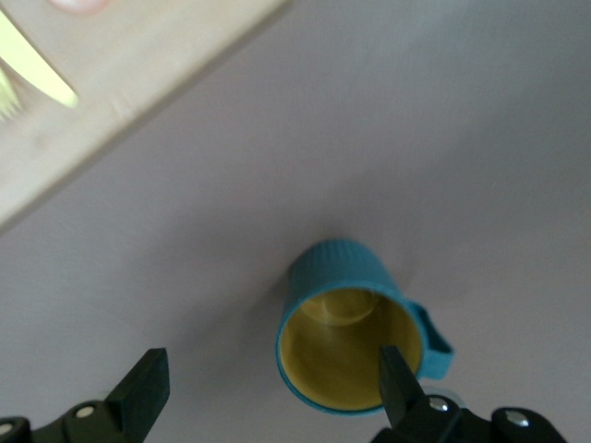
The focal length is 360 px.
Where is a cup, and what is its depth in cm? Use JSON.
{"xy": [345, 309], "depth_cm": 27.4}
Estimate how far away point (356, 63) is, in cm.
24.3
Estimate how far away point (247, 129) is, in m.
0.256
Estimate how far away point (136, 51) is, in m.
0.235
